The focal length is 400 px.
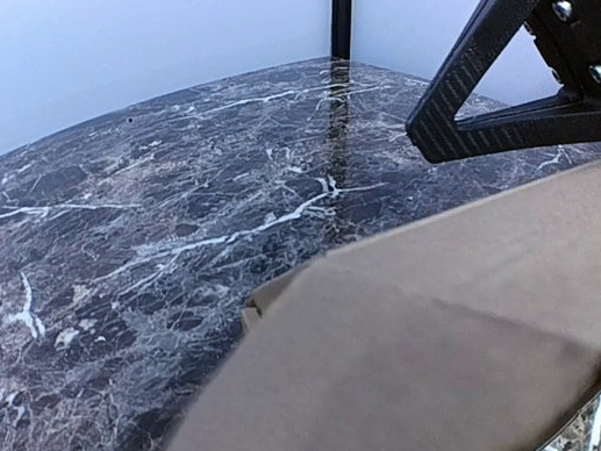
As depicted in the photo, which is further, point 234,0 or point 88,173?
point 234,0

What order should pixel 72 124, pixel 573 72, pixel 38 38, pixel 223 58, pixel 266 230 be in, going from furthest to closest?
pixel 223 58
pixel 72 124
pixel 38 38
pixel 266 230
pixel 573 72

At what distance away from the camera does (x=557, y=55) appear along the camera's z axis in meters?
0.105

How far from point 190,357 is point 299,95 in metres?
0.413

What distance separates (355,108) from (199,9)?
1.022ft

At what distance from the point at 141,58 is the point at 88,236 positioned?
14.76 inches

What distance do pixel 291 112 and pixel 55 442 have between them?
0.409 m

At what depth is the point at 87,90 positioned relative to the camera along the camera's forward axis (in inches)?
19.25

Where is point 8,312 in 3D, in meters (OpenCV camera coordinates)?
(-0.184, 0.053, 0.201)

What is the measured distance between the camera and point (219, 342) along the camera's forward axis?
0.191 m

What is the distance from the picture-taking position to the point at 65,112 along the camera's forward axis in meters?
0.477

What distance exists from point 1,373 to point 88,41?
0.467m

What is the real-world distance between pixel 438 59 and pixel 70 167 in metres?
0.622

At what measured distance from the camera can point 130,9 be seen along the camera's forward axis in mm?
482

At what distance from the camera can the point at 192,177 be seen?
33.3cm

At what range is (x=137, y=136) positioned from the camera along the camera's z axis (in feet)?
1.362

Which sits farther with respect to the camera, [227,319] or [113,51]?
[113,51]

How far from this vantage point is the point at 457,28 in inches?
23.78

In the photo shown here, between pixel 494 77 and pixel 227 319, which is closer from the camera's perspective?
pixel 227 319

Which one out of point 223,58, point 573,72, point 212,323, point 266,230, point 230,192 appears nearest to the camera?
point 573,72

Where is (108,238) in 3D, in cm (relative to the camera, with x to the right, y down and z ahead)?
(-13.6, 0.9, 26.2)

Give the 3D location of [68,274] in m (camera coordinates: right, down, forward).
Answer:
(-0.153, 0.031, 0.230)

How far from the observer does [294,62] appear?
2.273ft
